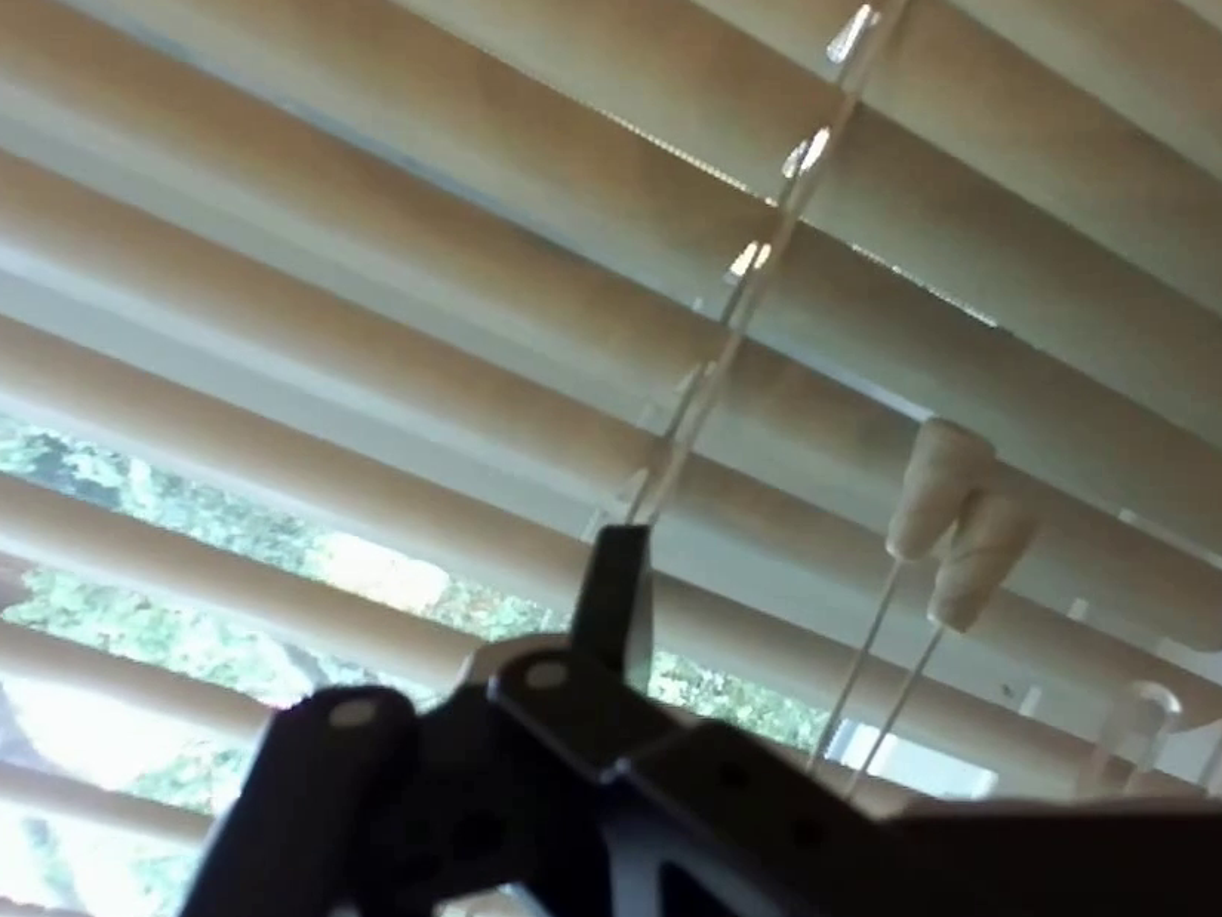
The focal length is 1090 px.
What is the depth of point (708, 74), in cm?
16.1
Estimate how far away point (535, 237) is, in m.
0.164
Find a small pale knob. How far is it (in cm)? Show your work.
Position in the image: (951, 459)
Endpoints: (918, 559), (962, 427)
Span in the image = √((962 − 918)² + (559 − 427)²) = 139 px
Actual span ≈ 2.5 cm
Depth = focal length × actual span / span in the image = 1090 × 2.5 / 139 = 19.6 cm
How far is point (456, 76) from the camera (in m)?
0.154
